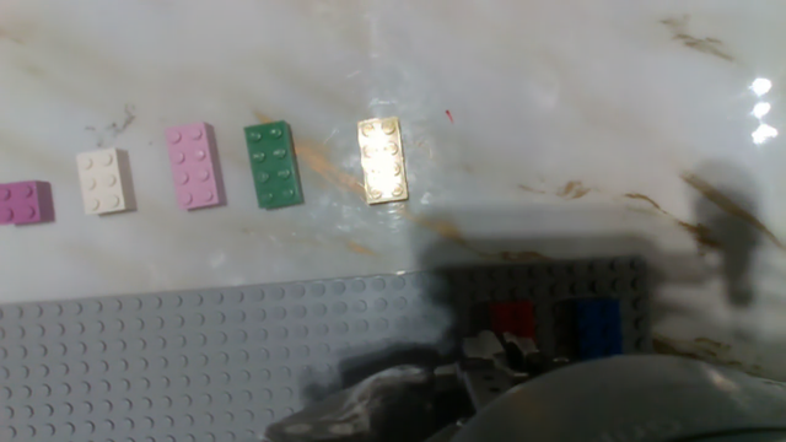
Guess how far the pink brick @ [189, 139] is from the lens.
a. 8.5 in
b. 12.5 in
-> a
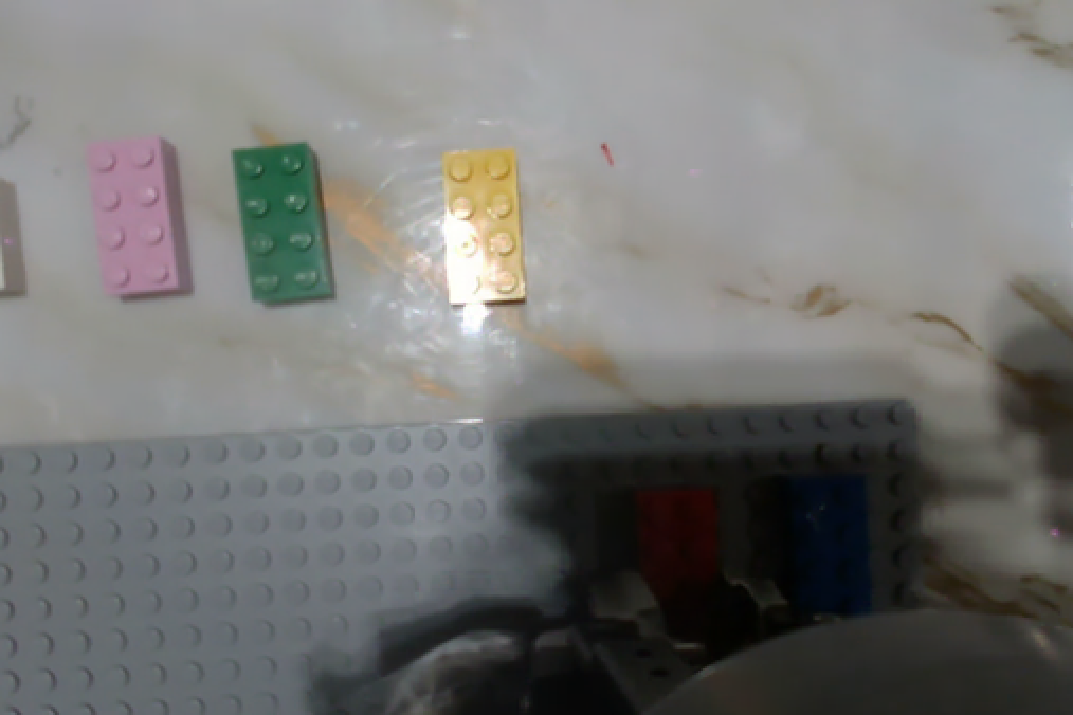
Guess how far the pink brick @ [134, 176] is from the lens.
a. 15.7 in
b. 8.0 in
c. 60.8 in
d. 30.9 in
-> b
